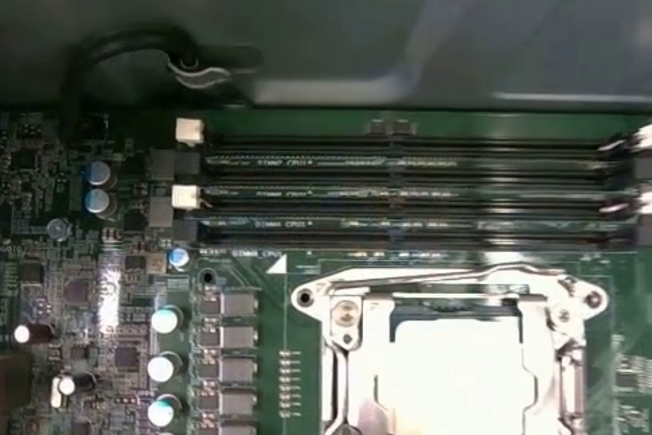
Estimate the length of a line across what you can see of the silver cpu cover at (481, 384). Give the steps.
True size ~ 8.2 cm
Opposite edges: (322, 388), (584, 382)
Size in the image = sqrt((584 - 322)**2 + (388 - 382)**2) = 262 px
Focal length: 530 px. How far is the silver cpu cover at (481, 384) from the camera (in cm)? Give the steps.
Depth = focal length * true size / size in the image = 530 * 8.2 / 262 = 16.6 cm
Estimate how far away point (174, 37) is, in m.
0.139
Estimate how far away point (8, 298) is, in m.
0.174
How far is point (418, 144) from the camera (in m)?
0.175
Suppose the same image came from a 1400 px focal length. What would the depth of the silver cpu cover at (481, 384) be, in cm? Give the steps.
Depth = focal length * true size / size in the image = 1400 * 8.2 / 262 = 43.8 cm
